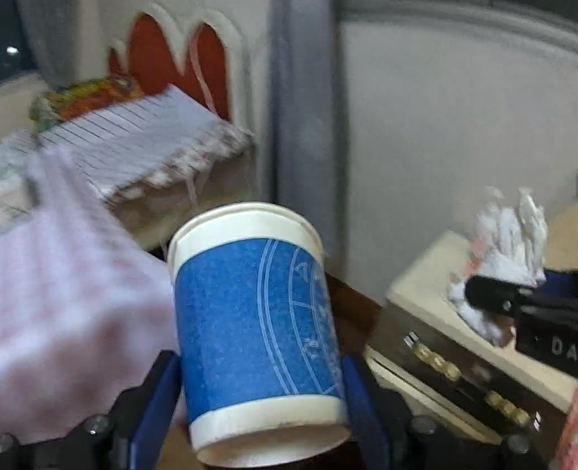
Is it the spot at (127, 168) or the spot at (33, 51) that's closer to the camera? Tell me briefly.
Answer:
The spot at (127, 168) is in front.
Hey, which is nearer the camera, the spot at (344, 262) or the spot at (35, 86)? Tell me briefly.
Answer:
The spot at (344, 262) is the nearer one.
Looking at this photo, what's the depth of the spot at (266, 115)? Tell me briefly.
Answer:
About 900 mm.
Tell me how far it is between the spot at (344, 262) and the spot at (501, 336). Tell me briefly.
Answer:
Approximately 986 mm.
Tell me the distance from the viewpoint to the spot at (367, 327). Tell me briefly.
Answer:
Depth: 1126 mm.
